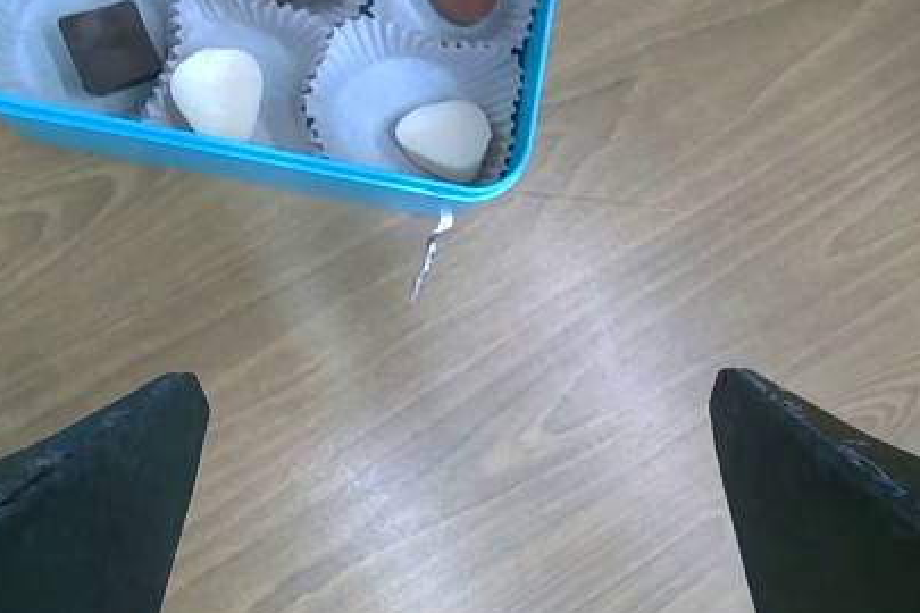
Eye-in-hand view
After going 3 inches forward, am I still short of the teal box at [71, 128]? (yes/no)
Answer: yes
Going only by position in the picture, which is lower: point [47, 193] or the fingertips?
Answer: the fingertips
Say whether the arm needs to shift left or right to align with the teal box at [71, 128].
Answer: left
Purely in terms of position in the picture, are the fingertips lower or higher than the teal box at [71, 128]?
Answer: lower
